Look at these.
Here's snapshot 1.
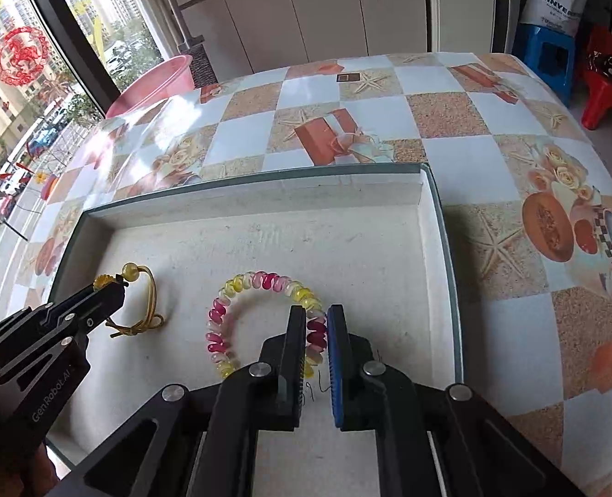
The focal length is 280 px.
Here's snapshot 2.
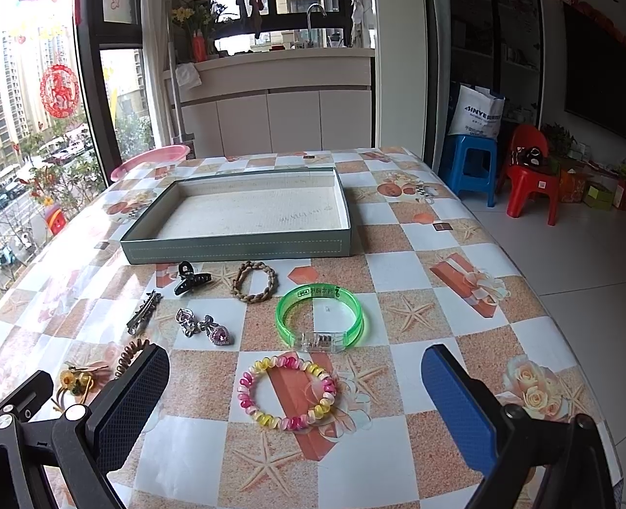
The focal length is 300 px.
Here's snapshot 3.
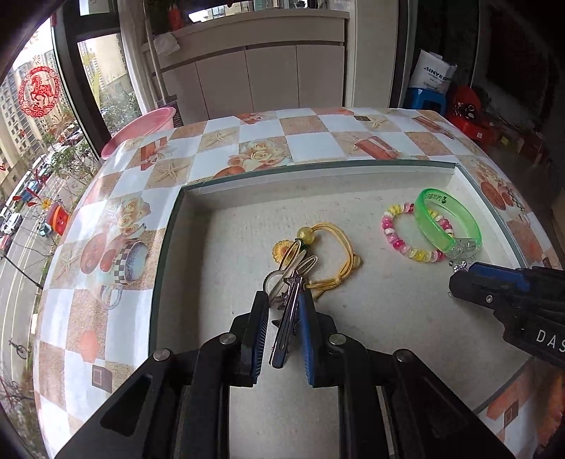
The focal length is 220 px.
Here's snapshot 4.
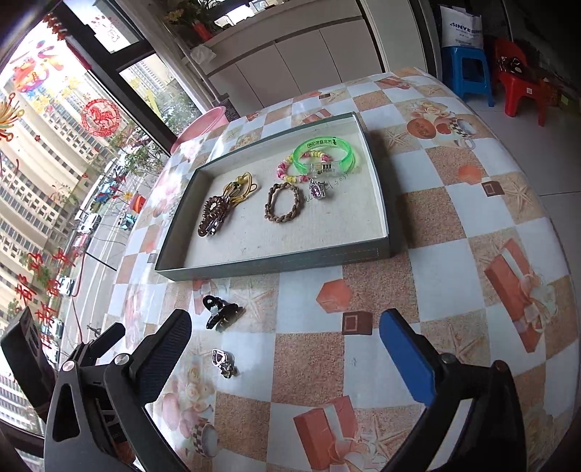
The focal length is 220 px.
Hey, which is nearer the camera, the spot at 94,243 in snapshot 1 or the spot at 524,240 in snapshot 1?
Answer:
spot at 524,240 in snapshot 1
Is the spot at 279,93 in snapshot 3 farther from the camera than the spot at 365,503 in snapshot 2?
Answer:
Yes
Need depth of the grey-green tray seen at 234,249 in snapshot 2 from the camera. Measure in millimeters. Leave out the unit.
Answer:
336
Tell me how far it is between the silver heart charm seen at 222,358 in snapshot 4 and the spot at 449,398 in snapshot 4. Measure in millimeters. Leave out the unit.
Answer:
207
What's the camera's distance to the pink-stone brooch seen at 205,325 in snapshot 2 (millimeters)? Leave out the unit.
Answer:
250
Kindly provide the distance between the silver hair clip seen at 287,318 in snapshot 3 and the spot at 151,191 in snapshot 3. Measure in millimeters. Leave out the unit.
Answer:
220
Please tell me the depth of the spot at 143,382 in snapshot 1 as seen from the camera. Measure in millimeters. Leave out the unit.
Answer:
147
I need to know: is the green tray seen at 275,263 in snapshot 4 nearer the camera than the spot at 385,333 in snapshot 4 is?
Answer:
No
